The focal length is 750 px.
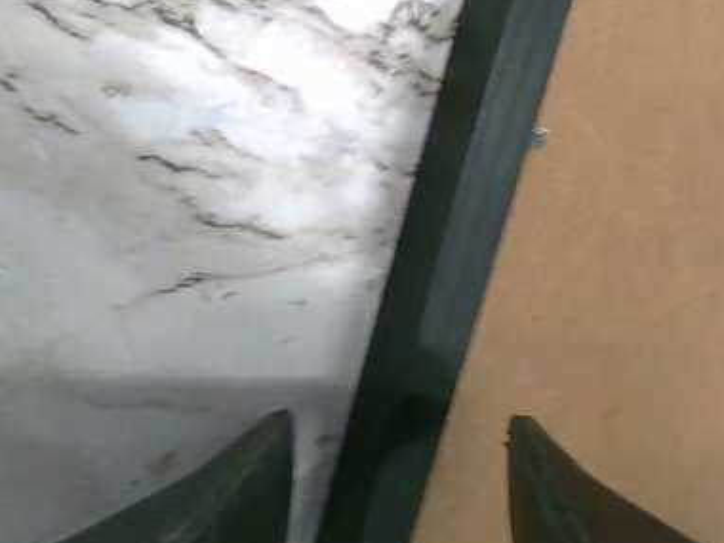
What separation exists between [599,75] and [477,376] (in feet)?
0.229

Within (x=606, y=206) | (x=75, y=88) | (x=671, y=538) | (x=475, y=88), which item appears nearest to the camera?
(x=671, y=538)

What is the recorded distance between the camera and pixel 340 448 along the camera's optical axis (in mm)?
159

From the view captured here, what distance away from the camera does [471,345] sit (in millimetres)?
160

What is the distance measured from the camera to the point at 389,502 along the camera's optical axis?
15.4cm

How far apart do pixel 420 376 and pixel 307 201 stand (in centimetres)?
4.1

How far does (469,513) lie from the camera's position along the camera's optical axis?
0.564 feet

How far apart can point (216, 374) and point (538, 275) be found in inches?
2.86

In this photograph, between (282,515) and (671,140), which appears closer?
(282,515)

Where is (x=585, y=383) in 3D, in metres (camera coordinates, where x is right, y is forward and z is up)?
(0.057, 0.183, -0.028)

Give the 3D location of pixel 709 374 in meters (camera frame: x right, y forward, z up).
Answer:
(0.103, 0.212, -0.030)

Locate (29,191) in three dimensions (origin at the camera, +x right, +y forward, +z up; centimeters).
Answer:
(-5.0, 11.9, 1.2)

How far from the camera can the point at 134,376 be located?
0.439 feet

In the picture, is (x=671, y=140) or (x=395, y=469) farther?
(x=671, y=140)

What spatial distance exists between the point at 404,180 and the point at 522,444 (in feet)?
0.197

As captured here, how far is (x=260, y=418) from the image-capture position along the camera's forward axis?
0.488 ft

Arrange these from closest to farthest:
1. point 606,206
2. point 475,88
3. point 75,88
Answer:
point 75,88 < point 475,88 < point 606,206

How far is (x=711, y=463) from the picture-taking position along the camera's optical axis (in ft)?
0.741

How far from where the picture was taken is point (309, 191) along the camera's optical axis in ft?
0.469

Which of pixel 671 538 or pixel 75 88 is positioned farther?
pixel 75 88

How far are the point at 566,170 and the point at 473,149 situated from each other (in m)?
0.029

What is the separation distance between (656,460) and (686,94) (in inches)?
4.07

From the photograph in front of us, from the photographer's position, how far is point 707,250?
196 millimetres
